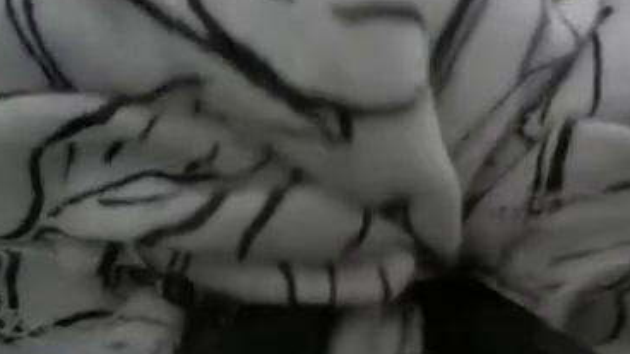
TCP to the patterned garment near (416,252), side/vertical/depth components? Answer in a sentence. The move that takes the tool tip to the patterned garment near (416,252), in its own frame, is 8 mm to the right, 12 mm up and 16 mm back.
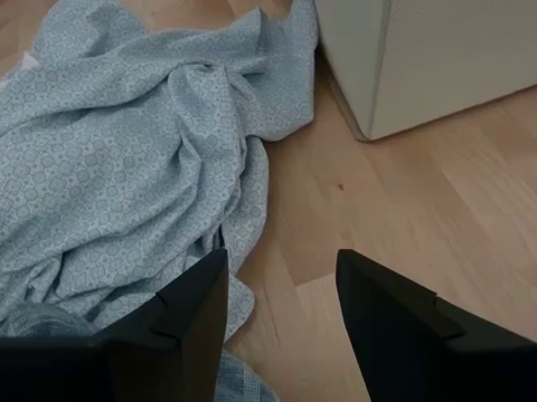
TCP to the light blue garment near (100,156), side/vertical/depth components? Answer in a sentence. The move that takes the tool tip to the light blue garment near (100,156), in its own frame, is 105 mm to the left, 1 mm up and 133 mm forward.
